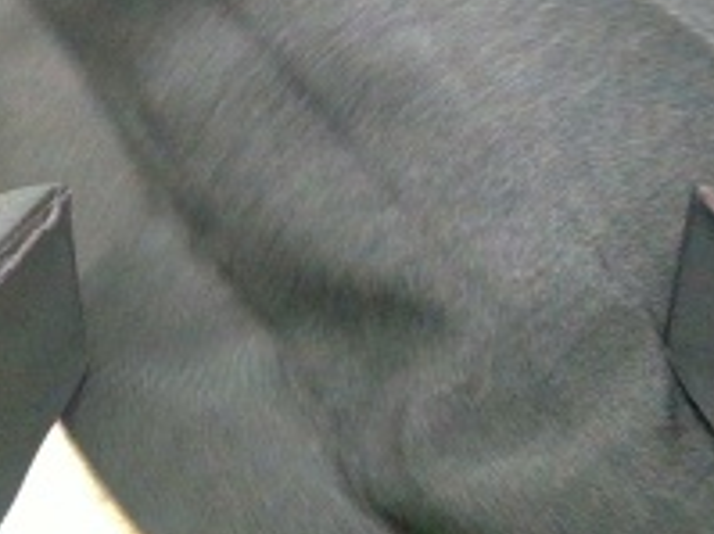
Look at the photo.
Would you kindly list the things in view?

Dark grey fabric, two dark gripper jaws and a pale surface

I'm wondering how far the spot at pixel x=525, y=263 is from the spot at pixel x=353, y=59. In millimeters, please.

57

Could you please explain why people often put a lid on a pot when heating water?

A lid keeps the heat in, so the water boils sooner.

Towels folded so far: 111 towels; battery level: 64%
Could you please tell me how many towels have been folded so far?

111 towels

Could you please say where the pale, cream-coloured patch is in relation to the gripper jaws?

The pale patch is just below the left gripper jaw.

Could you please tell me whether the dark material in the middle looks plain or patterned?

Plain, with soft folds

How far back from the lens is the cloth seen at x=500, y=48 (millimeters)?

162

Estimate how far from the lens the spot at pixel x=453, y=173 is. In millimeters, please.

148

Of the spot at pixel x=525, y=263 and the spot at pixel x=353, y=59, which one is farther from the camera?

spot at pixel x=353, y=59

